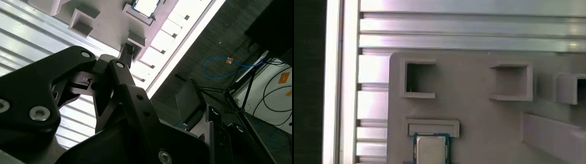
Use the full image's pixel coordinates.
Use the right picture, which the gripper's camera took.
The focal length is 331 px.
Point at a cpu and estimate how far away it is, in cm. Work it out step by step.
Pixel: (430, 150)
Opposite edges: (413, 151), (449, 151)
Apparent size = 449 - 413 = 36 px
True size ≈ 3.7 cm
Distance from the camera = focal length × true size / apparent size = 331 × 3.7 / 36 = 34.0 cm
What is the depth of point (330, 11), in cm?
36.9
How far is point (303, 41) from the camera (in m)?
1.230
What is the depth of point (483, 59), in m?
0.357
